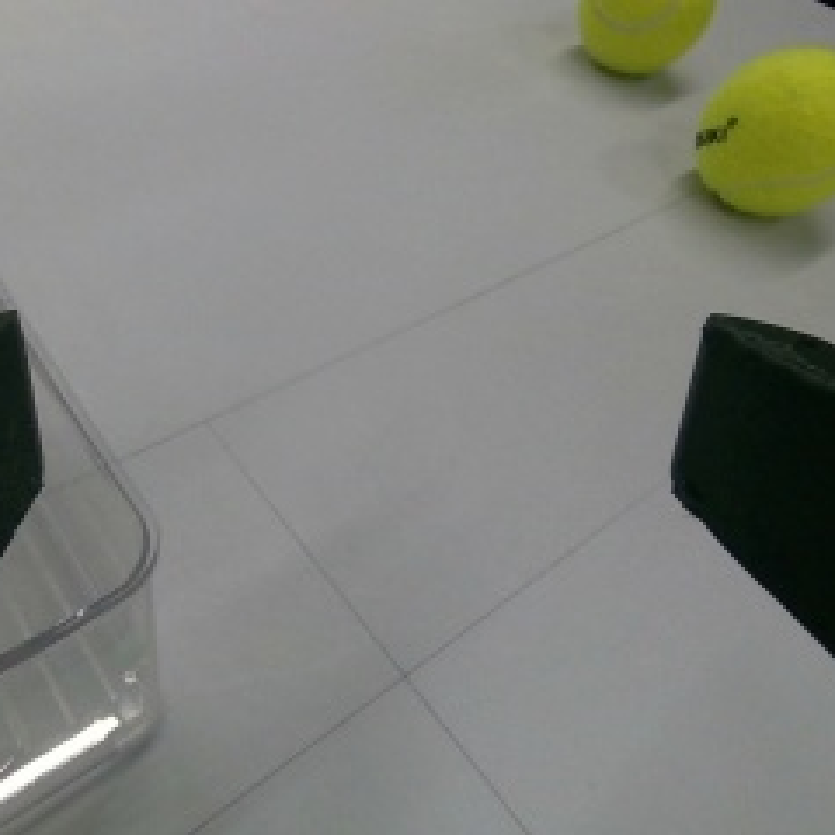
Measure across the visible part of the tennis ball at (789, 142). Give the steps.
Real size ~ 6.3 cm
Opposite edges: (789, 50), (789, 213)
Apparent size = 213 - 50 = 163 px
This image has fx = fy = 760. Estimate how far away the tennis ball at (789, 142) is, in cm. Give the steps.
Distance = focal length * real size / apparent size = 760 * 6.3 / 163 = 29.4 cm
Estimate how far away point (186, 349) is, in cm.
23.9
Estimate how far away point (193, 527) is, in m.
0.199
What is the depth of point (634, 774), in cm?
17.3
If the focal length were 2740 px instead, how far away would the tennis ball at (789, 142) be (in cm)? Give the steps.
Distance = focal length * real size / apparent size = 2740 * 6.3 / 163 = 105.9 cm
